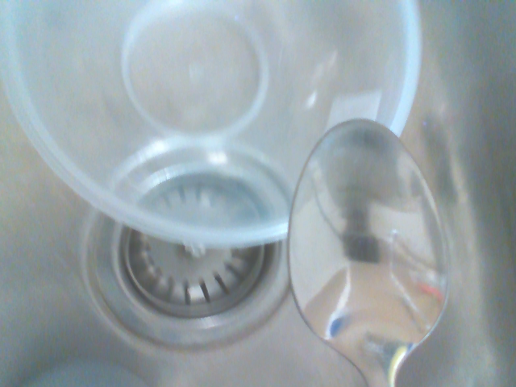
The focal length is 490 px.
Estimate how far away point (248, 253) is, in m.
0.27
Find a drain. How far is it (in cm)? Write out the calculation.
Pixel: (185, 281)
Endpoints: (126, 270), (253, 285)
Apparent size = sqrt((253 - 126)^2 + (285 - 270)^2) = 128 px
Physical size ≈ 6.9 cm
Distance = focal length * physical size / apparent size = 490 * 6.9 / 128 = 26.4 cm
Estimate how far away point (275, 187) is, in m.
0.27
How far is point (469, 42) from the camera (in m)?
0.28
